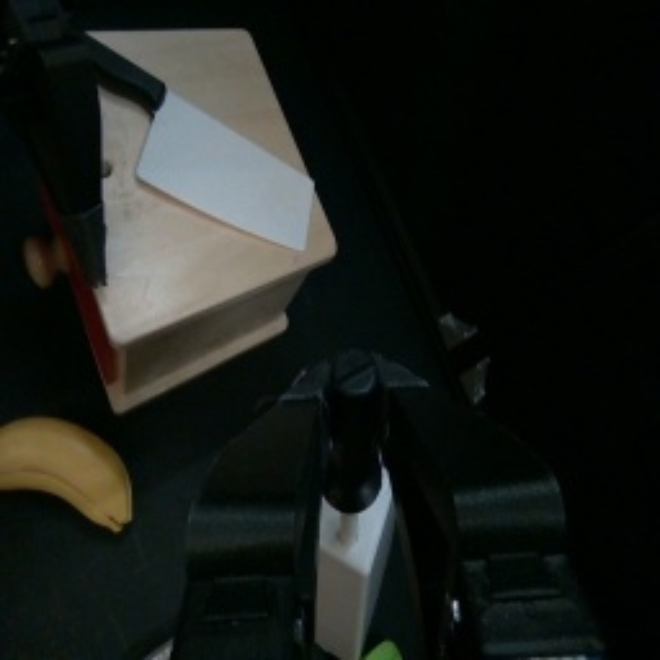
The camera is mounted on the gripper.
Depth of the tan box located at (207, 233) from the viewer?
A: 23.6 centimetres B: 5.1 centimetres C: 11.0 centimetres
A
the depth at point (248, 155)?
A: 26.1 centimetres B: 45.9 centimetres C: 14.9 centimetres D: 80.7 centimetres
A
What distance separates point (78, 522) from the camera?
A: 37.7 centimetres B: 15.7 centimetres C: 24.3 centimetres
C
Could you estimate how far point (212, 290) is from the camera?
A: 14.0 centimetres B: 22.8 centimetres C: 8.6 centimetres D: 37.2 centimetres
B
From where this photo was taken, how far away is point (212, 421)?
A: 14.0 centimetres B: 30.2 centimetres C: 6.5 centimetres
B
